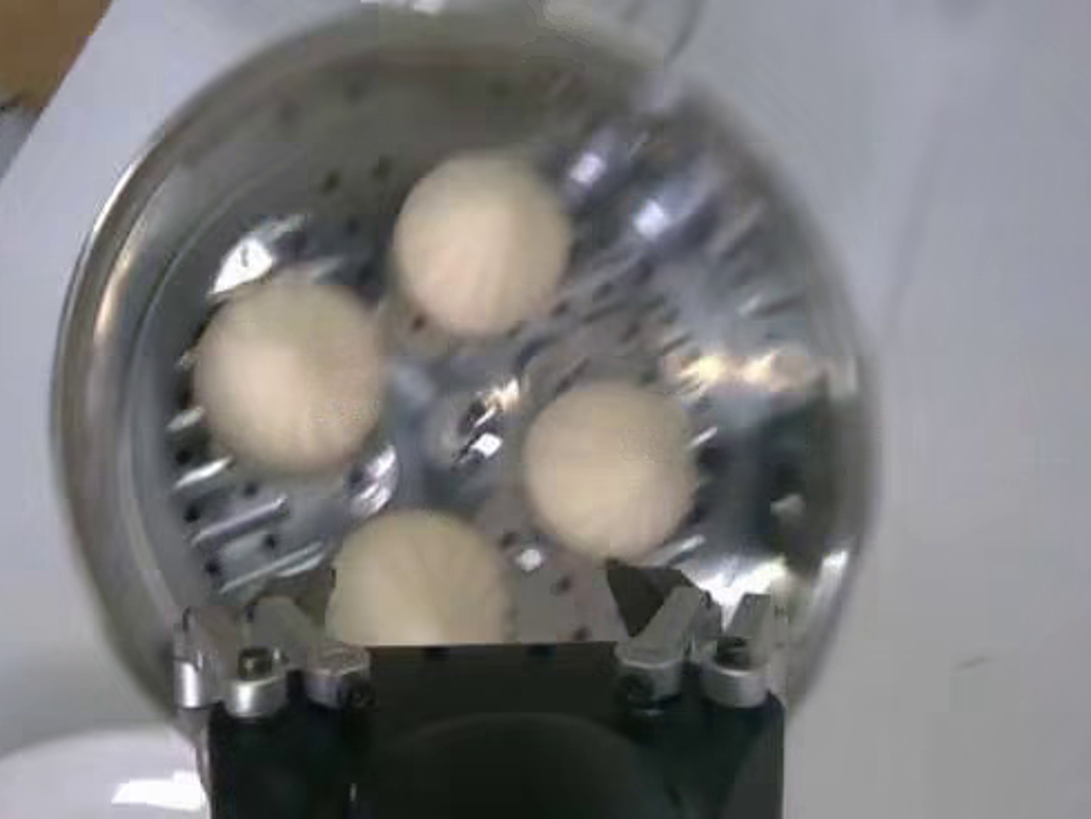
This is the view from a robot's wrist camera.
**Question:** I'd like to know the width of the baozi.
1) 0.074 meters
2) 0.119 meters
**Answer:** 1)

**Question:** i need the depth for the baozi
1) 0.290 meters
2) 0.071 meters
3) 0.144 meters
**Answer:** 1)

